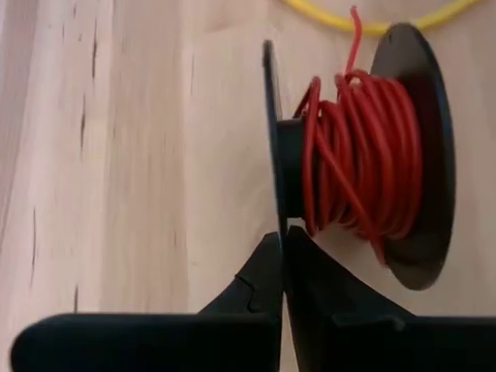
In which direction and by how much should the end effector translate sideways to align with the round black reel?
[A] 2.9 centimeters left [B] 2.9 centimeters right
[B] 2.9 centimeters right
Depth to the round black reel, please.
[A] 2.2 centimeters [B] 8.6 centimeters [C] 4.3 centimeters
[B] 8.6 centimeters
